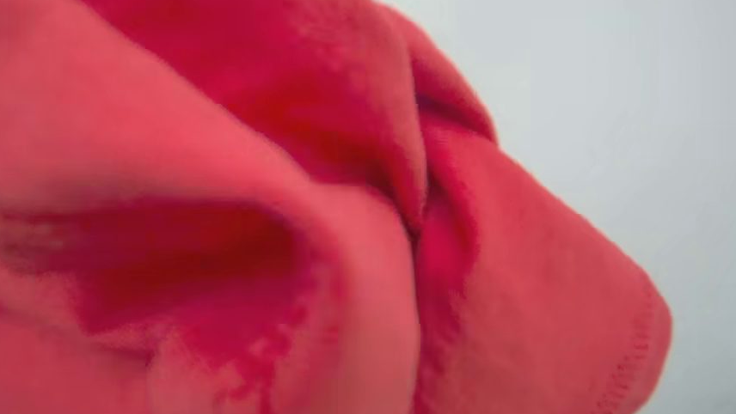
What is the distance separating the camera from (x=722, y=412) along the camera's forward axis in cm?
49.2

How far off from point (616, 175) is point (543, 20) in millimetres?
172

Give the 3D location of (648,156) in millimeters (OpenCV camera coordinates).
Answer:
(265, -47, 439)

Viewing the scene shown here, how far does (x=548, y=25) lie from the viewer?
0.443 metres

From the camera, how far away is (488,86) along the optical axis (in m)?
0.500

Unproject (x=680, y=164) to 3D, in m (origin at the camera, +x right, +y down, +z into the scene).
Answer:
(0.287, -0.039, 0.427)

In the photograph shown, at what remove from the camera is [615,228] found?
484 mm

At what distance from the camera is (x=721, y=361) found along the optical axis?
47.2cm

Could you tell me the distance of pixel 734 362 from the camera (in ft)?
1.529

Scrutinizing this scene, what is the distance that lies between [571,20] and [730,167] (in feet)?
0.627

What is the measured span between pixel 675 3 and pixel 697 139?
4.70 inches

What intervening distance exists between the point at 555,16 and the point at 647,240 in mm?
245

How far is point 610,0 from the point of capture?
0.407 m

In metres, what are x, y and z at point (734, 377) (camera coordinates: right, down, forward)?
(0.382, 0.179, 0.470)

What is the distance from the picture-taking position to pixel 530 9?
1.466 feet

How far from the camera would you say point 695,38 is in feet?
1.260

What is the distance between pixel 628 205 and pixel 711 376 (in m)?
0.213

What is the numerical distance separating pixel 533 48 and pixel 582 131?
0.323ft
